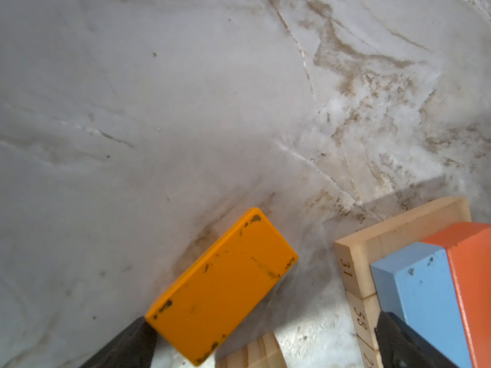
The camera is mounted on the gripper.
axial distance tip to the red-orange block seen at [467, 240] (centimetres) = 2.2
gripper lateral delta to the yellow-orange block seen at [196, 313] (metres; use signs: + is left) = 0.027
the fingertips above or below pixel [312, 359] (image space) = above
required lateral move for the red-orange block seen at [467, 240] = right
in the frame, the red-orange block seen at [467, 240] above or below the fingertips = above
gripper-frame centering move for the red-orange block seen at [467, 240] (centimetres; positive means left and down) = -9.1, -2.6
